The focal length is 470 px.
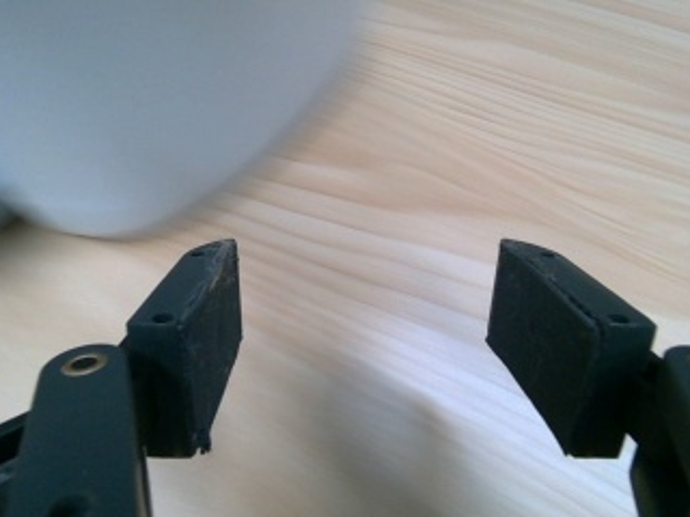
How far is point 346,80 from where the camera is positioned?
0.22m

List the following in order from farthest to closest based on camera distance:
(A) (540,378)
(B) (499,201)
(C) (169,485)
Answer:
(B) (499,201) > (C) (169,485) > (A) (540,378)

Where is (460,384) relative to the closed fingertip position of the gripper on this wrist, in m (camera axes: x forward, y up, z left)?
(0.032, -0.032, -0.030)

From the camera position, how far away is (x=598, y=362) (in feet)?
0.24

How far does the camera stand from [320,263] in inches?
6.58

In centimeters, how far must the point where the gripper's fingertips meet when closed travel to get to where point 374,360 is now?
4.4

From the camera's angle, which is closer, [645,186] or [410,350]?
[410,350]

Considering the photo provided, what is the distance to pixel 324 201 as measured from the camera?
182 millimetres

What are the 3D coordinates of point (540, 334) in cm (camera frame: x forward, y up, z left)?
(8.6, -1.4, -3.5)

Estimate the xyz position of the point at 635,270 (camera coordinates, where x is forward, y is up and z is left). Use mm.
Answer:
(166, -4, -101)

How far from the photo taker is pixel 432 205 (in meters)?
0.18

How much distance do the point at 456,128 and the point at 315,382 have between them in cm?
12.5

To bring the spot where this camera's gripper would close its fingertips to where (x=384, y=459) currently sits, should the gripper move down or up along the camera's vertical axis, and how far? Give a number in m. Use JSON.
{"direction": "down", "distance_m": 0.051}

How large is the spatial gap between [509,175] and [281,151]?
9.3 centimetres

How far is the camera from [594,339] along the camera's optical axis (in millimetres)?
72

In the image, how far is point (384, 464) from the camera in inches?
5.21

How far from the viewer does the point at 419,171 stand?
0.19m

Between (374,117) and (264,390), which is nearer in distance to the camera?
(264,390)

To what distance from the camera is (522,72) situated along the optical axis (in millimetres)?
223

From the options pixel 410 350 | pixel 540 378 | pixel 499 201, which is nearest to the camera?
pixel 540 378

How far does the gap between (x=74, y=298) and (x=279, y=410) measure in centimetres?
8.2

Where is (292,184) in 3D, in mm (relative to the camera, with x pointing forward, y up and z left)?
(186, 30, 21)

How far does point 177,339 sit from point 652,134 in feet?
0.70

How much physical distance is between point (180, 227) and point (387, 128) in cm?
9.6

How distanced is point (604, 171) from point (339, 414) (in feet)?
0.47

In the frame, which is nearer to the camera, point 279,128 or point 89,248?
point 89,248

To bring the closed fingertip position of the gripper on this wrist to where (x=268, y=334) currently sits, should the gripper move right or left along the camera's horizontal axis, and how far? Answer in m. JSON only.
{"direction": "left", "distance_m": 0.030}
